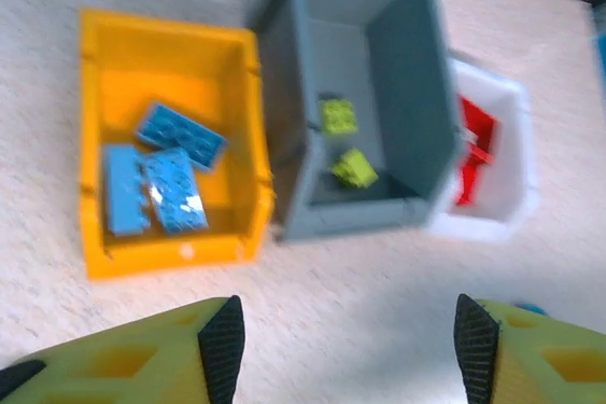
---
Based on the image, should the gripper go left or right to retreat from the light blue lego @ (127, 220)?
right
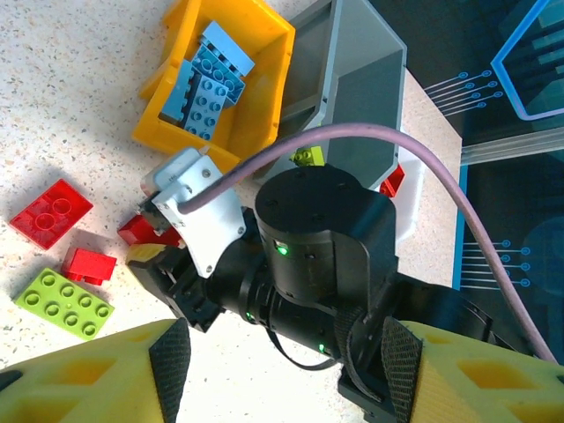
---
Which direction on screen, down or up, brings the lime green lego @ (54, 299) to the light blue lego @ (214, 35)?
up
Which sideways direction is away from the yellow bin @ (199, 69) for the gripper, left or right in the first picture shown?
right
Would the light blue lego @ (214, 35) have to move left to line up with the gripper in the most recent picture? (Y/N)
N
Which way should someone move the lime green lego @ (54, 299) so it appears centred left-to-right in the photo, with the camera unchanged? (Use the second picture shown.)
right
